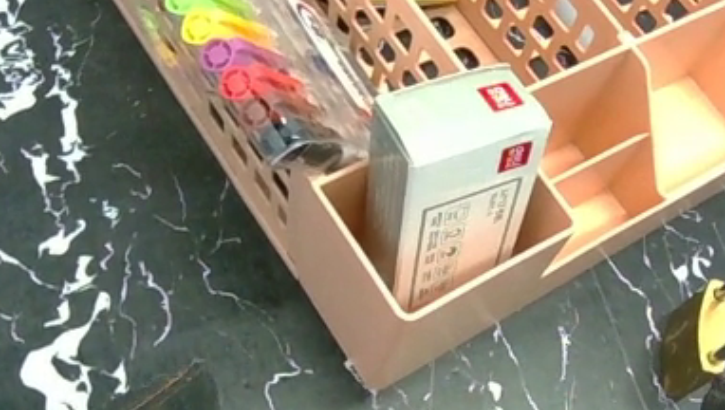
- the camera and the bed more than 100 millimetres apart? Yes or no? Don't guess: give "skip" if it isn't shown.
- skip
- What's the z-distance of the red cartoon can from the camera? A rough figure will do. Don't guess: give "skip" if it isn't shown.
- skip
